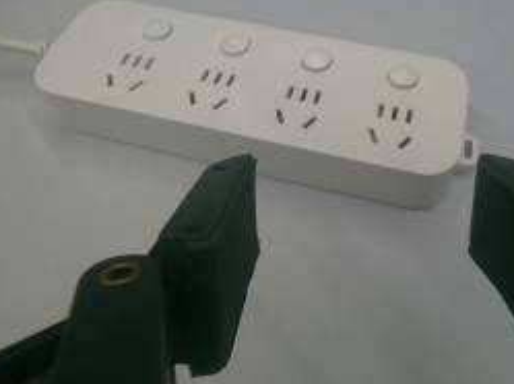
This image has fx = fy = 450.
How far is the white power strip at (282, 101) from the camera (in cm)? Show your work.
Physical size ≈ 20.2 cm
Edges: (49, 50), (462, 141)
Size in the image = √((462 − 49)² + (141 − 50)²) = 423 px
Depth = focal length × physical size / size in the image = 450 × 20.2 / 423 = 21.5 cm
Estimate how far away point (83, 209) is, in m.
0.210
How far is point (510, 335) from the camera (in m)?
0.181
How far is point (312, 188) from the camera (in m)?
0.216
